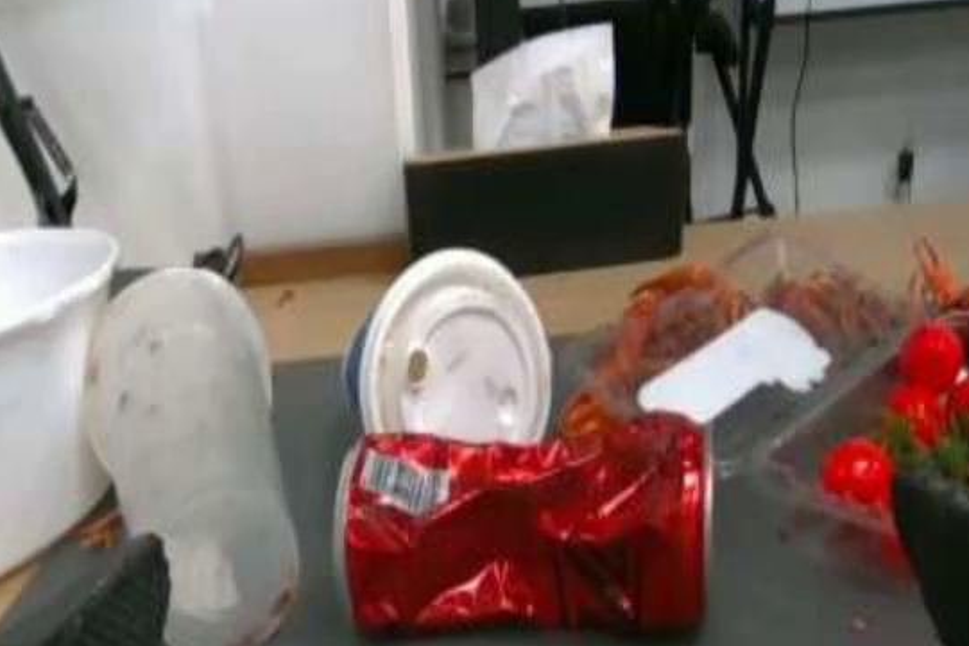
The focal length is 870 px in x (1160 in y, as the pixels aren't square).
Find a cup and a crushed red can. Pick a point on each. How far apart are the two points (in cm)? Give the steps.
Cup: pixel (180, 369), depth ≈ 36.6 cm
Crushed red can: pixel (574, 534), depth ≈ 30.9 cm
Difference across the image ≈ 16.4 cm
Depth difference = 36.6 - 30.9 = 5.7 cm
Distance = sqrt(difference across the image^2 + depth difference^2) = sqrt(16.4^2 + 5.7^2) = 17.4 cm
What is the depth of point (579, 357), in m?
0.551
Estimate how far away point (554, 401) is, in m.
0.492
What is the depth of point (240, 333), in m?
0.407
